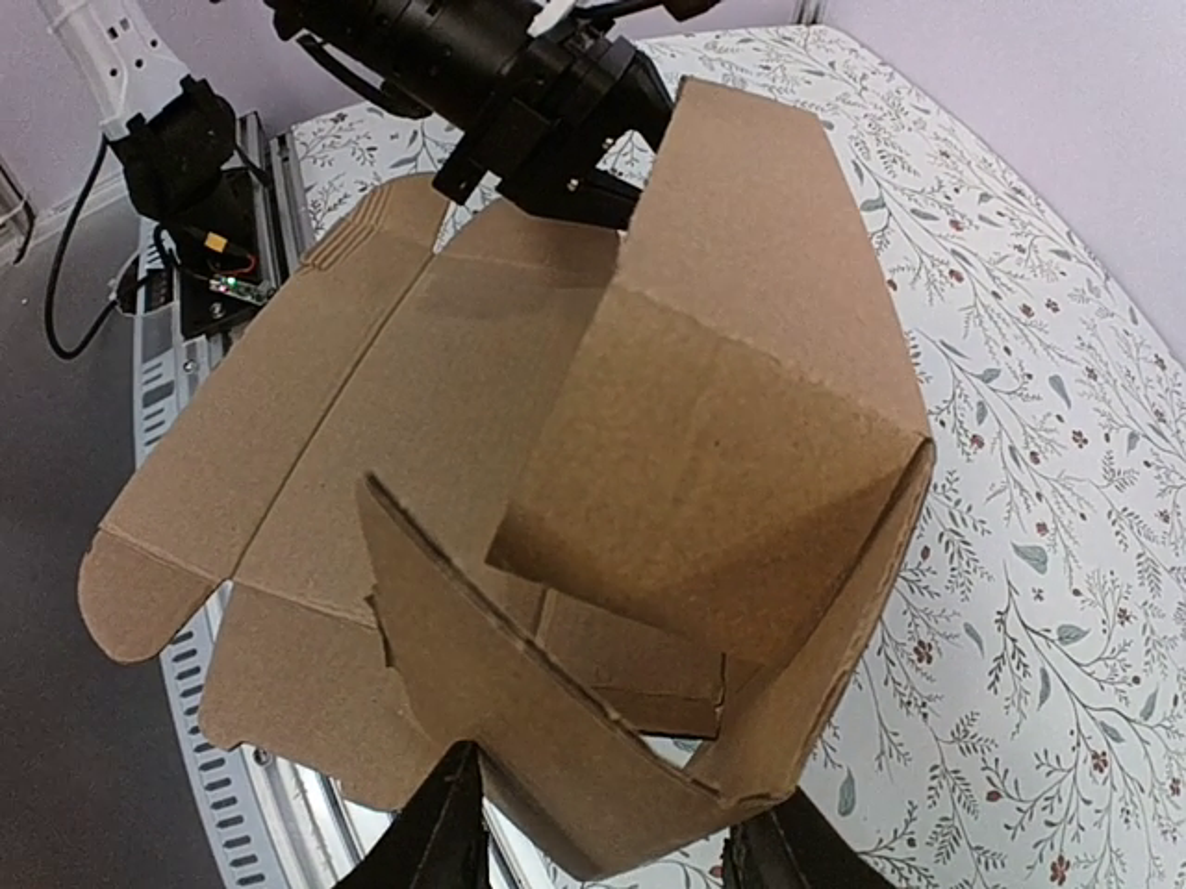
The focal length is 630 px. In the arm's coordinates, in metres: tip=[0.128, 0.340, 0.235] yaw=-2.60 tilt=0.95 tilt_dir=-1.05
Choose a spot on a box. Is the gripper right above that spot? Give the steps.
Box: at (562, 689)
Going straight down, the gripper lands at: (603, 766)
Error right in the image ≈ -0.006 m
Error up in the image ≈ 0.009 m
Image right, in the arm's axes = (cos(yaw), sin(yaw)) = (cos(-2.60), sin(-2.60)) = (-0.857, -0.516)
Image up, in the arm's axes = (-sin(yaw), cos(yaw)) = (0.516, -0.857)
Move = error right × image right + error up × image up = -0.006 × (-0.857, -0.516) + 0.009 × (0.516, -0.857) = (0.010, -0.005) m
Goal = tip + move = (0.128, 0.340) + (0.010, -0.005) = (0.138, 0.335) m
Distance to move = √(0.010² + (-0.005)²) = 0.011 m
Lined up (within 0.02 m)? 0.011 < 0.02, so yes
